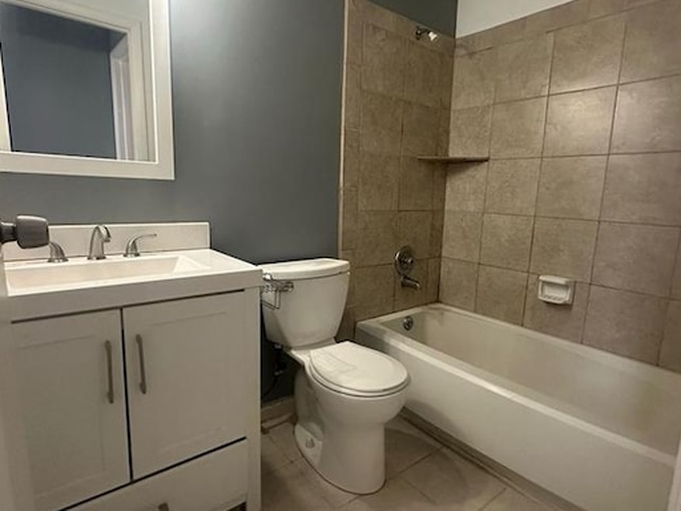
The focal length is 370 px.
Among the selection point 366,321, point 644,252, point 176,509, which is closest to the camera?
point 176,509

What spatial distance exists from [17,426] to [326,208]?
55.7 inches

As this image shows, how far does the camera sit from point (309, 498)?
4.57 feet

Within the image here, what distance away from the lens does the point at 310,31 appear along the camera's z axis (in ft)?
5.65

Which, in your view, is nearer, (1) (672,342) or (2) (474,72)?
(1) (672,342)

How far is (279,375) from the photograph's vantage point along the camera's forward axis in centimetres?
188

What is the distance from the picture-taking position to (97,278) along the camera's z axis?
4.15ft

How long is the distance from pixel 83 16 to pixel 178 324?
109 cm

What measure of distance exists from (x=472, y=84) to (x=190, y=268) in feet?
6.20

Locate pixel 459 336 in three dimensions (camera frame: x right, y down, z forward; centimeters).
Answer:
(74, 49, 227)

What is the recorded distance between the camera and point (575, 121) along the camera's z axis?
5.83 ft

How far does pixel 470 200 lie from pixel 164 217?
168 centimetres

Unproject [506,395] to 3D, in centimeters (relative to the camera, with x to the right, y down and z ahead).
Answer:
(63, 53, 140)

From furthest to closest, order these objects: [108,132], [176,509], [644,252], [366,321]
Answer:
[366,321]
[644,252]
[108,132]
[176,509]

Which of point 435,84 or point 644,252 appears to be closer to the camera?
point 644,252

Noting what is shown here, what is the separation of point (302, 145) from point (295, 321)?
0.82 m

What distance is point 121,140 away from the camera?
4.56 feet

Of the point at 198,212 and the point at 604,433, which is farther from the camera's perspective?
the point at 198,212

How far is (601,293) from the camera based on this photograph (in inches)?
68.9

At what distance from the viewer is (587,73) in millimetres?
1727

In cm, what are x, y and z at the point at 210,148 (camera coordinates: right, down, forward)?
(-52, -43, 154)

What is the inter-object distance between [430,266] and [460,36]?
4.62 feet

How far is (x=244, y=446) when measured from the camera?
1.24 meters
